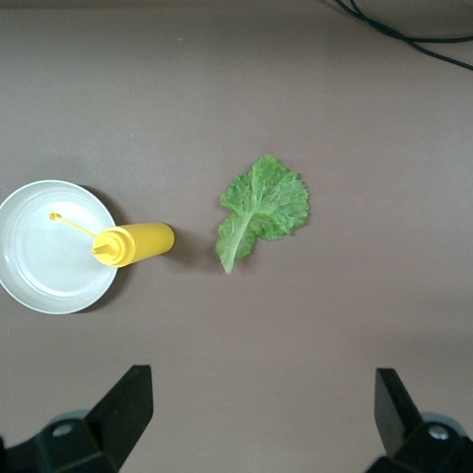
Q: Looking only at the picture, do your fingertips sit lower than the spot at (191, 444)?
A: no
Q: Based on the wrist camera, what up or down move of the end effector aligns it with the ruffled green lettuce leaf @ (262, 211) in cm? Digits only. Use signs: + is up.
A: +5.3
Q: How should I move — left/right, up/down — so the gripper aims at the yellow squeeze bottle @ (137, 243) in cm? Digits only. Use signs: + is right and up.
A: -16.9, +2.0
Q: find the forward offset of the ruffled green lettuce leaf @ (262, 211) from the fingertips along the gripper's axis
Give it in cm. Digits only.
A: 38.9
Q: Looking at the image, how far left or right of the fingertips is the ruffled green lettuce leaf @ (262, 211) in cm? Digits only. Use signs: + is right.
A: -2.8
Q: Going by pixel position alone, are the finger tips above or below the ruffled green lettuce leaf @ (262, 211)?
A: below
